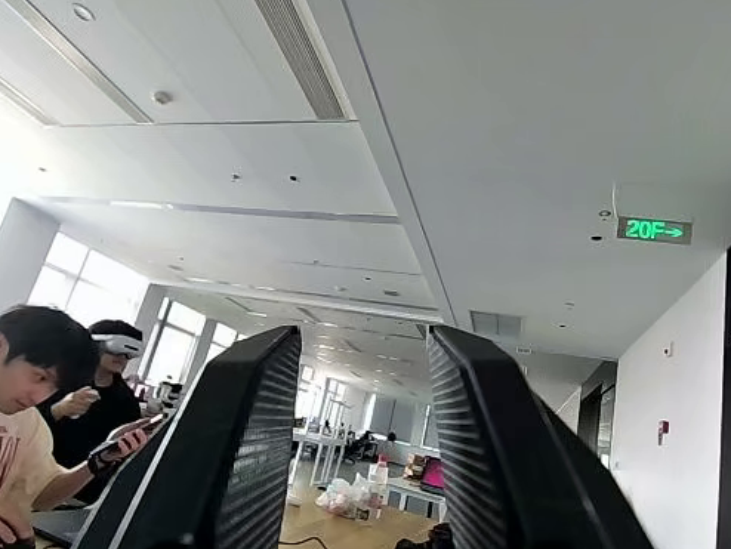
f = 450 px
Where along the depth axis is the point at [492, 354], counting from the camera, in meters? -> 0.073 m
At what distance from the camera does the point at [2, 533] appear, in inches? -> 24.8 in
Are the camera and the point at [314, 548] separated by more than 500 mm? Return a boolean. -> true
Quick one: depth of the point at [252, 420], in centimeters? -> 6.4 cm
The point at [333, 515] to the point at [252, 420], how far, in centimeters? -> 159.7 cm
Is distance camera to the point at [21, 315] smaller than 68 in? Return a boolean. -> true
